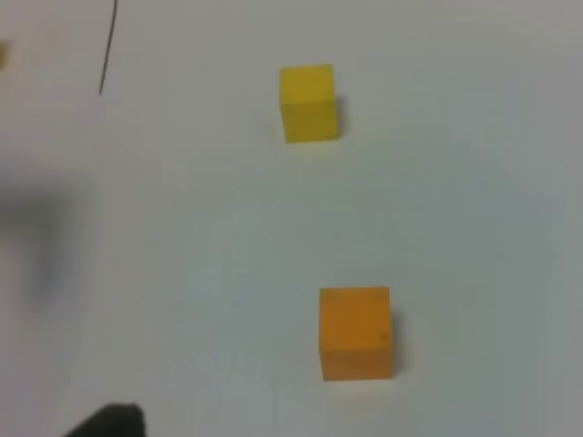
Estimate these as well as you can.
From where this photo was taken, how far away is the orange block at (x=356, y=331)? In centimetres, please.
36.9 centimetres
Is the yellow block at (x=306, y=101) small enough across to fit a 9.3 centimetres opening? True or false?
true
